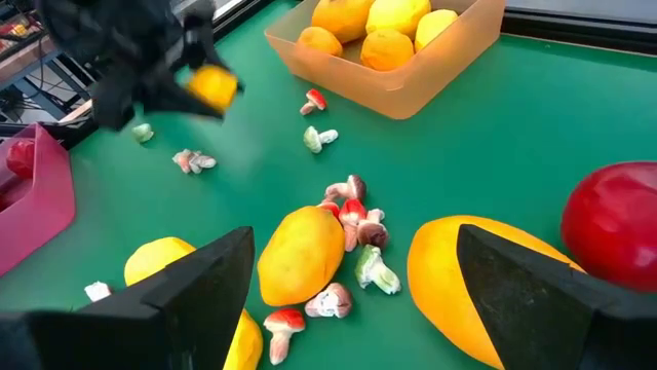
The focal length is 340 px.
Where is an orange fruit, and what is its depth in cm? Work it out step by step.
Pixel: (318, 39)
Endpoints: (301, 33), (341, 46)
Size in the image = √((341 - 301)² + (46 - 33)²) = 42 px
Physical size ≈ 5.6 cm
Depth = focal length · physical size / size in the image = 340 · 5.6 / 42 = 45.3 cm
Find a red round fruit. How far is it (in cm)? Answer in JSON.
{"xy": [610, 214], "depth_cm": 17.9}
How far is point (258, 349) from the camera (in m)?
0.237
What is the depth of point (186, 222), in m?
0.375
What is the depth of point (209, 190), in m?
0.395
